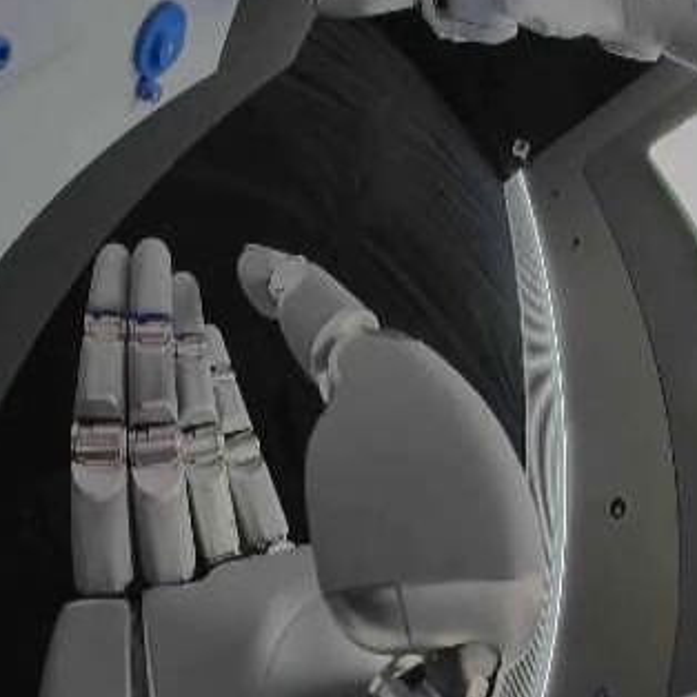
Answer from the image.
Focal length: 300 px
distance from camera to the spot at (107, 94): 6.4 in
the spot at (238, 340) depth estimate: 28.9 in
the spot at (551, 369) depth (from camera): 67.4 in
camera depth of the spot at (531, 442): 63.0 in
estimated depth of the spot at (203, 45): 10.1 in
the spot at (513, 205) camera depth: 101.1 in
